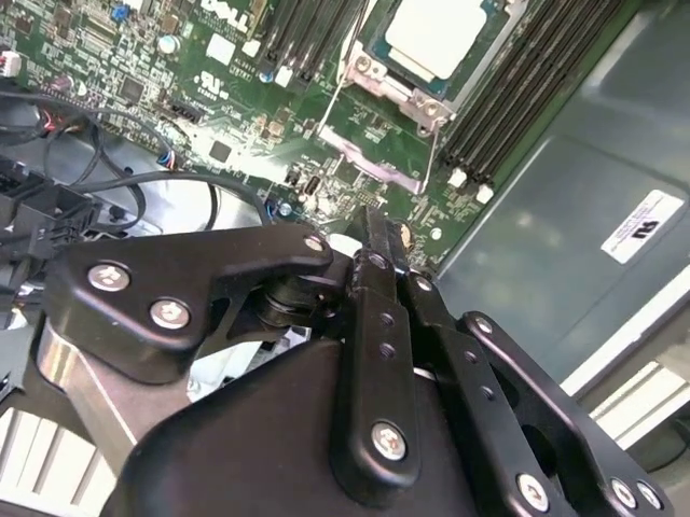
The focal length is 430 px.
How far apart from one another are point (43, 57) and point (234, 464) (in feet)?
0.904

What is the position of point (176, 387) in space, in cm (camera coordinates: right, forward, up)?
(-2.7, 6.9, -2.1)

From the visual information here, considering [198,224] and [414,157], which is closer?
[414,157]

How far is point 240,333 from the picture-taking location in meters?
0.104

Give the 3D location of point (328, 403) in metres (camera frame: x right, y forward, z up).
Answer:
(-0.003, 0.072, -0.025)

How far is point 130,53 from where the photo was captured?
23.7 centimetres

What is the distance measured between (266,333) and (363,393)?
1.81 inches

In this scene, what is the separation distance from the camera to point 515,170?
0.269 meters

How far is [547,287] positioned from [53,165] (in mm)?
303

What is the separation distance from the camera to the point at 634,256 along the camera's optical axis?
6.45 inches

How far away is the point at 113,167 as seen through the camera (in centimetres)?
25.8

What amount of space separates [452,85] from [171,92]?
6.41 inches

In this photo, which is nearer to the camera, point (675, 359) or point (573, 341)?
point (573, 341)

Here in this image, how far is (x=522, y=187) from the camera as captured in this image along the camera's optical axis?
258mm

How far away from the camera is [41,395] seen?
0.246 ft

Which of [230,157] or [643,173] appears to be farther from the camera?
[230,157]

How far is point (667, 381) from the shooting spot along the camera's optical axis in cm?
36.8

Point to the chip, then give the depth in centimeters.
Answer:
(441, 38), 22.8 centimeters
